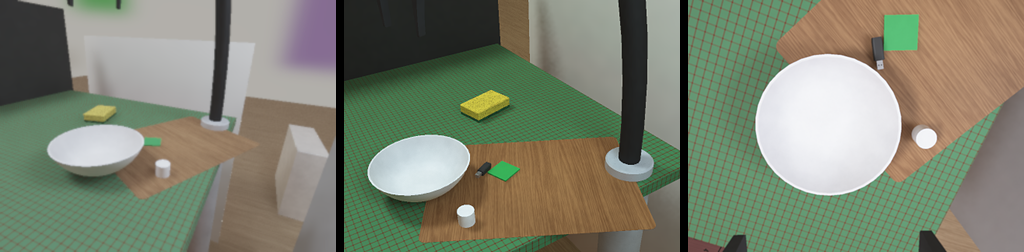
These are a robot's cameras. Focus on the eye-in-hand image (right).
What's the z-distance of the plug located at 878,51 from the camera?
387 mm
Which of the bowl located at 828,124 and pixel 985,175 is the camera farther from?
pixel 985,175
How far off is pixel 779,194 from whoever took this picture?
441 mm
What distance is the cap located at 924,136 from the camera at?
408 mm
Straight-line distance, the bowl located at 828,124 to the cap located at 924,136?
135 mm
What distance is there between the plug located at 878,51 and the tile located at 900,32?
41 mm
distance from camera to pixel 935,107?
424 mm
